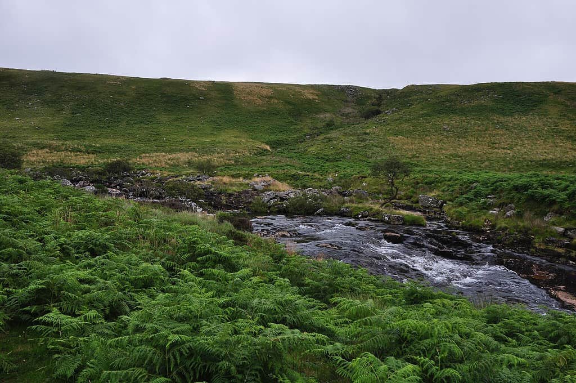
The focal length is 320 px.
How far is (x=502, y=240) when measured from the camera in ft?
60.9

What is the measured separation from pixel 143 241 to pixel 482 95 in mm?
77944

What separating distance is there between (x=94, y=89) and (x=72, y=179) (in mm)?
54299

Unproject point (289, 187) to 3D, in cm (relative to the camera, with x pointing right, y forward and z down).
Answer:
(20, 3359, -44)

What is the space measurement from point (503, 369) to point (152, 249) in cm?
909

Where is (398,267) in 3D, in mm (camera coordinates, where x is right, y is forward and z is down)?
(4865, 14305, 3355)

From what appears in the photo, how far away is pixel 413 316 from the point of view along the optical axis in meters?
6.32

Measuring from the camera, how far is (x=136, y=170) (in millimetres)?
37750

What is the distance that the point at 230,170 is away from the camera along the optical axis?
39969 mm

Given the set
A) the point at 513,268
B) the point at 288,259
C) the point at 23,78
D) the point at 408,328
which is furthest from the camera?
the point at 23,78

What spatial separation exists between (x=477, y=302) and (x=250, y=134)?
57.8m

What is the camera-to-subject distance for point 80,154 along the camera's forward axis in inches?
1775

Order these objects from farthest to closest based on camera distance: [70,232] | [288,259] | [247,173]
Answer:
[247,173]
[288,259]
[70,232]

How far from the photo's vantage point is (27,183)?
15125 mm

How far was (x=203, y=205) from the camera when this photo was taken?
23.8 m

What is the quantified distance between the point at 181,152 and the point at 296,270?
42141 mm

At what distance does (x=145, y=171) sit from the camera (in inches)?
1483

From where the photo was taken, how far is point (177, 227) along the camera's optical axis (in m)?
12.4

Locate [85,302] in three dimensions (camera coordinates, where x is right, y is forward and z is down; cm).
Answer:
(-367, 588, 201)

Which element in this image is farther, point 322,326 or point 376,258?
point 376,258

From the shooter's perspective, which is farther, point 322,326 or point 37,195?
point 37,195

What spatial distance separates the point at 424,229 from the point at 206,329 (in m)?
19.2

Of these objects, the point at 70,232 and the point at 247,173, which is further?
the point at 247,173
